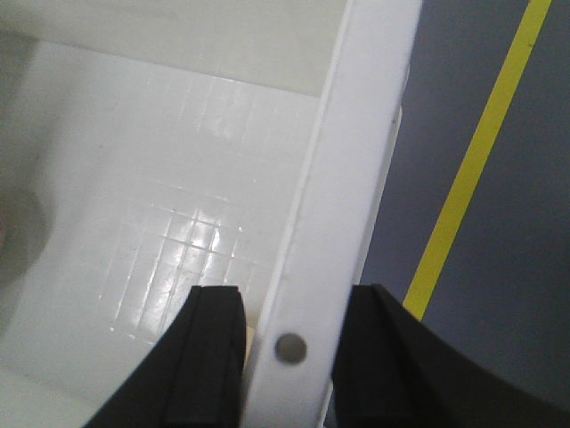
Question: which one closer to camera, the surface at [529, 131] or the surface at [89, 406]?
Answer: The surface at [89, 406]

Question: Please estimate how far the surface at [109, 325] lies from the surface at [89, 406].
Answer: 5.9 cm

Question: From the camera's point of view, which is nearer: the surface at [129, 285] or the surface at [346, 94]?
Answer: The surface at [346, 94]

